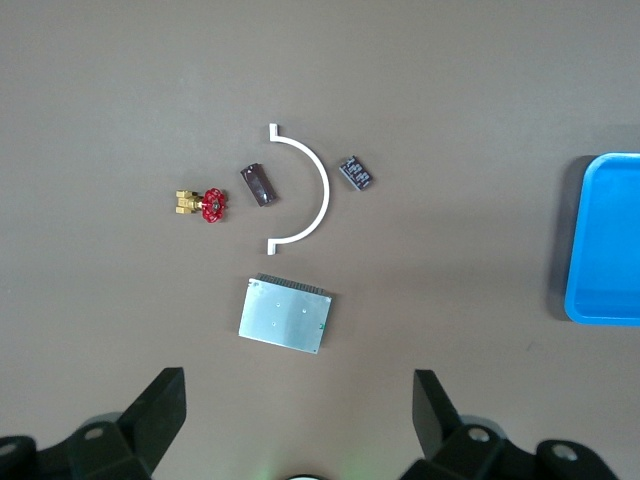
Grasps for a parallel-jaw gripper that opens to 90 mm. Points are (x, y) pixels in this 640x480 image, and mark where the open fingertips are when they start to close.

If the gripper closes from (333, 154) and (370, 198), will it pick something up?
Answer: Yes

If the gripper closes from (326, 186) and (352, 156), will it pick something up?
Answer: No

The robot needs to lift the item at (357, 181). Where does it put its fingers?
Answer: [[343, 184], [368, 163]]

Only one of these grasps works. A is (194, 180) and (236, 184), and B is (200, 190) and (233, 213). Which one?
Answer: B

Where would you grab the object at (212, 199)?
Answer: [[211, 177], [219, 231]]

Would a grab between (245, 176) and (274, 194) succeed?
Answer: No

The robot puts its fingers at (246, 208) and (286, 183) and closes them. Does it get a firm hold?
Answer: Yes

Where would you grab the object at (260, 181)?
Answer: [[246, 191], [272, 177]]

